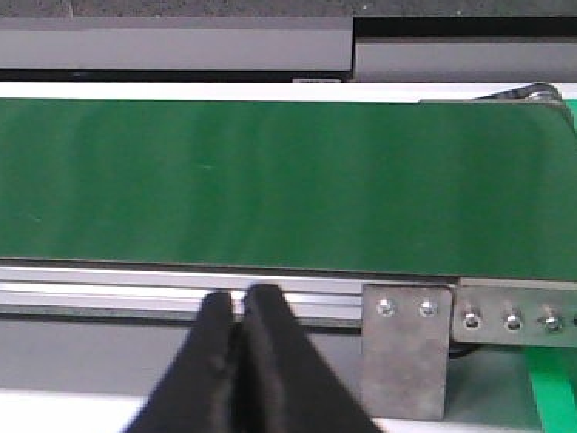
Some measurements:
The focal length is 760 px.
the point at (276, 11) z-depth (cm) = 57.1
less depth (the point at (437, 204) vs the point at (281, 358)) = point at (281, 358)
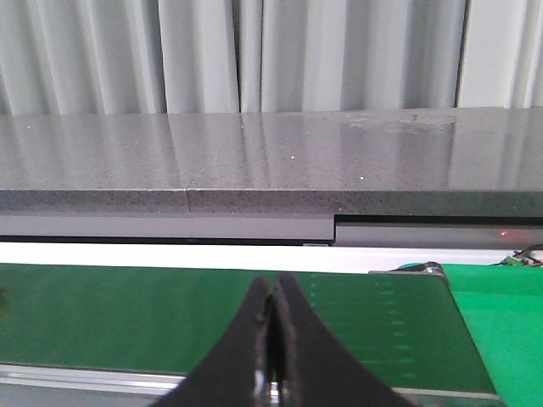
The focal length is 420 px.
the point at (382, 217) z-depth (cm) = 64.0
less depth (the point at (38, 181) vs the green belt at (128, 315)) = green belt at (128, 315)
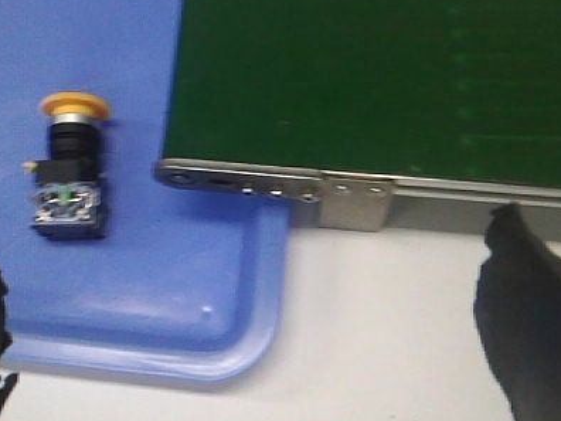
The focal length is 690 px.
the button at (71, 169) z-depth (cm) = 36.0
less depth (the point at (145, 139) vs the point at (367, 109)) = point at (367, 109)
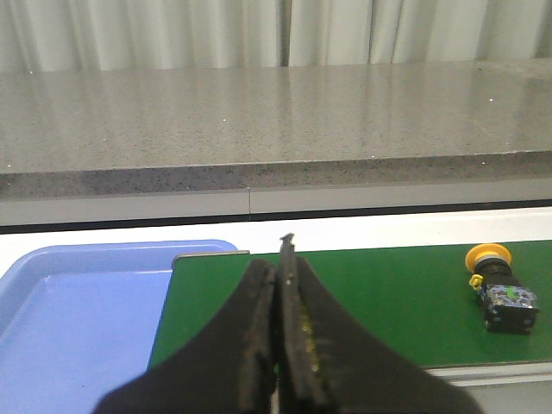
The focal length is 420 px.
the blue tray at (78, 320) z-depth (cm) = 45.2
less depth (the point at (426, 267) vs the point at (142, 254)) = point at (426, 267)
